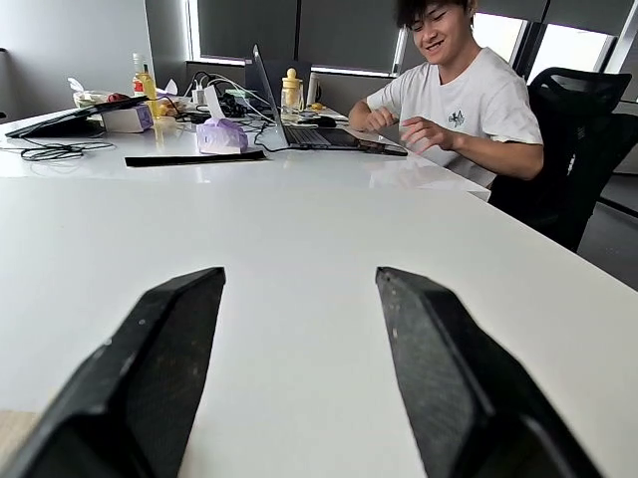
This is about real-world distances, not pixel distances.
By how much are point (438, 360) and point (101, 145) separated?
31.54 inches

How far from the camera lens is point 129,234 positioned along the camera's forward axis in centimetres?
33.5

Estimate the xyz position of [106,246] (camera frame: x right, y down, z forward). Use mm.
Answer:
(-210, -10, 312)

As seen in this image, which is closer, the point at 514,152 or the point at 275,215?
the point at 275,215

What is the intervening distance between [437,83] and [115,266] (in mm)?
985

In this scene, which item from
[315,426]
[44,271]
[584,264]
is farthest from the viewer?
[584,264]

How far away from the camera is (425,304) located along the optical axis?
6.9 cm

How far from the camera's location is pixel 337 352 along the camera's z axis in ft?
0.71

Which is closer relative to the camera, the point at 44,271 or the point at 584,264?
the point at 44,271

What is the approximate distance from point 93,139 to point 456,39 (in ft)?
3.12

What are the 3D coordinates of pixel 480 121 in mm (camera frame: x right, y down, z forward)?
(468, -370, 835)

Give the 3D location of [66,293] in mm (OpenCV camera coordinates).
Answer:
(-199, 30, 246)

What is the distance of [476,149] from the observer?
0.76 metres

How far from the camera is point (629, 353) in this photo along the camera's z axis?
0.23 metres

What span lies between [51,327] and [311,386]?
19.0 centimetres

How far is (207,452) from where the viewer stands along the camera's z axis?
0.502ft

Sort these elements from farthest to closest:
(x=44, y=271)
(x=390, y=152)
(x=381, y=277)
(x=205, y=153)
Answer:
(x=390, y=152), (x=205, y=153), (x=44, y=271), (x=381, y=277)

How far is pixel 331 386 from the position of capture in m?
0.19

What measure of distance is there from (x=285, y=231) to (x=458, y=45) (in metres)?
0.83

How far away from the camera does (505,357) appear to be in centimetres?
5.8

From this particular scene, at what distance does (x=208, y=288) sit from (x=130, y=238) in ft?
0.96

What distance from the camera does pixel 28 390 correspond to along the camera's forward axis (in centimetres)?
17.2

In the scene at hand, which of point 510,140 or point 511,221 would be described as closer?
point 511,221
